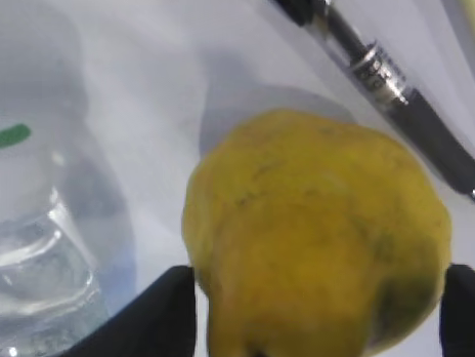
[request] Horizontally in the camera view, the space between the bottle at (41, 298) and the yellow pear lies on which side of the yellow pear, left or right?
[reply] left
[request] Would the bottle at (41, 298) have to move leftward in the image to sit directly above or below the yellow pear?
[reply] no
